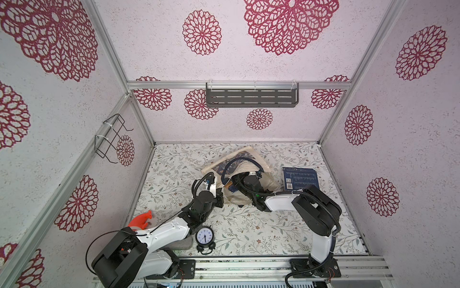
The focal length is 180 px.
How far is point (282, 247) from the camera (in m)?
0.814
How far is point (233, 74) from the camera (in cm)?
92.3
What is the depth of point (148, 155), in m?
1.235
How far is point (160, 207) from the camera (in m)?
0.938
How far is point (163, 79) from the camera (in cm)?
93.3
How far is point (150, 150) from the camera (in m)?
1.260
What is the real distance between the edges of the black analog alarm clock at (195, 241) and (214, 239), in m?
0.083
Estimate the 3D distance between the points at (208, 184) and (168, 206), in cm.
36.0
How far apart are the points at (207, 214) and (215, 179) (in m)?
0.146
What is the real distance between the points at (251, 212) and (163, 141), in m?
0.792
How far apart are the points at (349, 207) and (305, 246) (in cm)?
38.8
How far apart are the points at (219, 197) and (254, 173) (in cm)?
22.7
